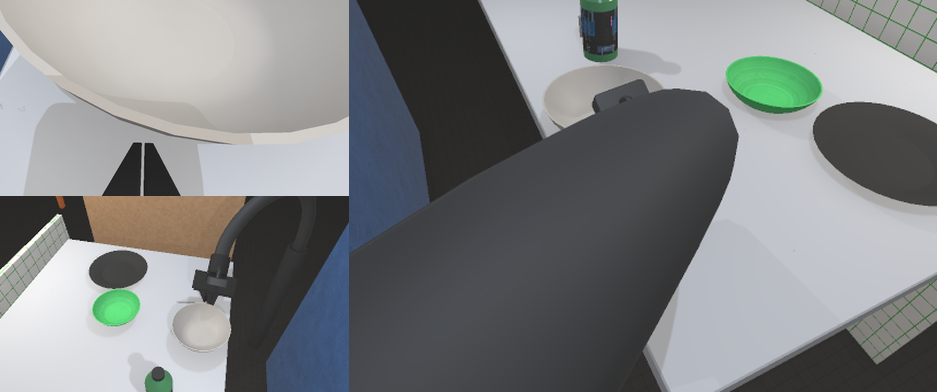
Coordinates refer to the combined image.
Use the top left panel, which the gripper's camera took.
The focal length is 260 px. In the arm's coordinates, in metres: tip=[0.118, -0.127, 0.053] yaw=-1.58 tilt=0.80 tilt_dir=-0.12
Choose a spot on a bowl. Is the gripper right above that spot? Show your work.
Bowl: pixel (195, 26)
Spot straight below the gripper: (139, 166)
Offset right in the image ≈ 0.033 m
Offset up in the image ≈ 0.088 m
Image right, in the arm's axes = (cos(yaw), sin(yaw)) = (cos(-1.58), sin(-1.58)) = (-0.009, -1.000)
Image up, in the arm's axes = (-sin(yaw), cos(yaw)) = (1.000, -0.009)
Move = offset right · image right + offset up · image up = 0.033 · (-0.009, -1.000) + 0.088 · (1.000, -0.009) = (0.088, -0.034) m
Target = tip + move = (0.118, -0.127) + (0.088, -0.034) = (0.206, -0.161) m
Length of the move = √(0.088² + (-0.034)²) = 0.094 m
Lined up (within 0.02 m)? 0.094 ≥ 0.02, so no
